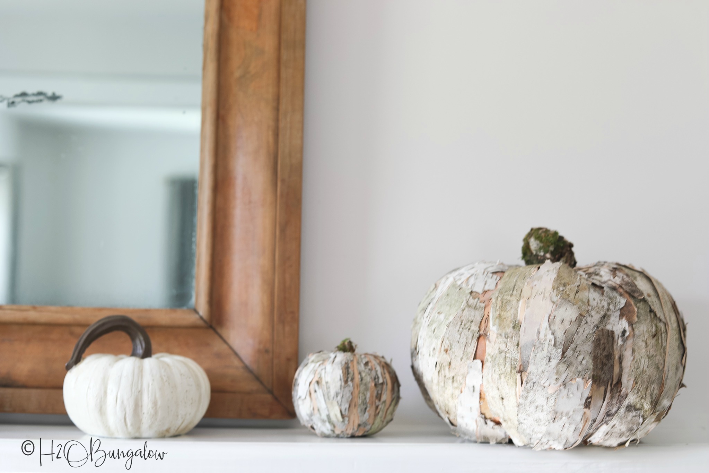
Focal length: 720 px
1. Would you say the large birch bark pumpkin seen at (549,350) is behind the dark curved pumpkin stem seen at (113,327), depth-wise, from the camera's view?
no
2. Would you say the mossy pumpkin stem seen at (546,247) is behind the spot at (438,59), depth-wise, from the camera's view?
no
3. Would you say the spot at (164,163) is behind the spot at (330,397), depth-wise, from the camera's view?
yes
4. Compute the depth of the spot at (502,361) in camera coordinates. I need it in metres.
0.576 meters
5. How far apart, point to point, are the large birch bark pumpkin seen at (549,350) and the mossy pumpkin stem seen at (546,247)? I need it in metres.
0.102 meters
